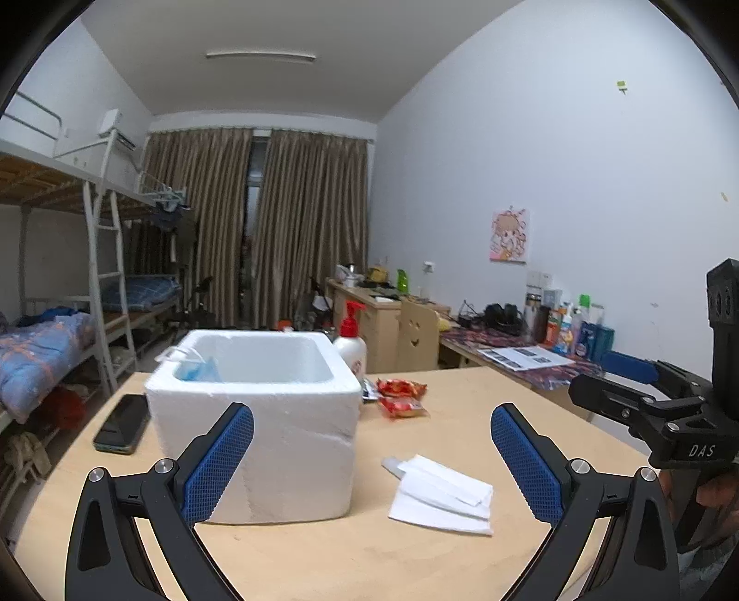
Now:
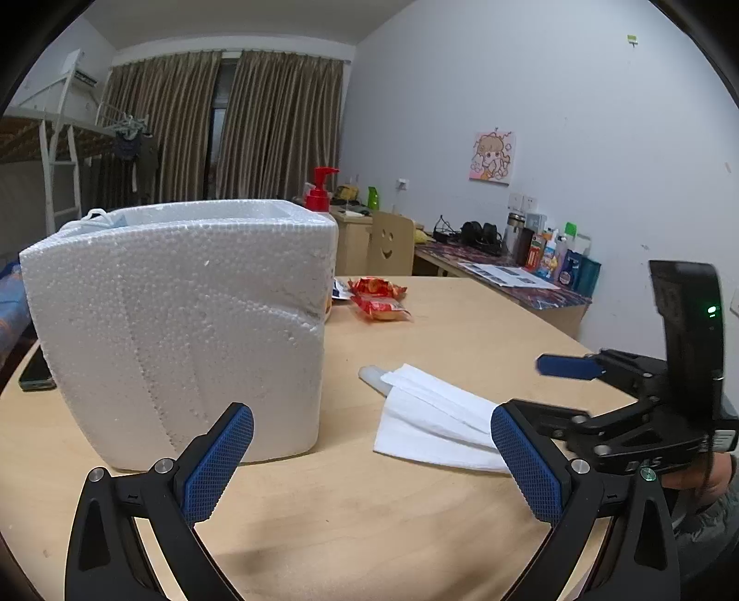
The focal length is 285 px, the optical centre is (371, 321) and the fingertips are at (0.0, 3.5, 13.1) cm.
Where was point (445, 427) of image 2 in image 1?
[442, 502]
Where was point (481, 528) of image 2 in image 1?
[461, 570]
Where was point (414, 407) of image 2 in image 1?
[420, 488]
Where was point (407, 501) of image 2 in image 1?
[408, 549]
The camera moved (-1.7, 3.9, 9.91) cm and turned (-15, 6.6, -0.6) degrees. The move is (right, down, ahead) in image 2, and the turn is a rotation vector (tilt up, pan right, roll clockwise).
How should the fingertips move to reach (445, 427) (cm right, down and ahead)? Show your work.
Match in image 1: (442, 502)
Lens distortion: too large to triangulate
Depth by eye ≈ 22.1 cm
Right of the camera ≈ 6.2 cm
Down from the camera ≈ 8.9 cm
From the fingertips = (right, down, depth) - fingertips = (6.2, 8.9, 22.1) - (0.0, 3.5, 13.1) = (6.2, 5.4, 9.0) cm
Between the fingers? no
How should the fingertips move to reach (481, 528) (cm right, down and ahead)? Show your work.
Match in image 1: (461, 570)
Lens distortion: too large to triangulate
Depth by eye ≈ 14.4 cm
Right of the camera ≈ 7.5 cm
Down from the camera ≈ 13.9 cm
From the fingertips = (right, down, depth) - fingertips = (7.5, 13.9, 14.4) - (0.0, 3.5, 13.1) = (7.5, 10.4, 1.3) cm
Between the fingers? no
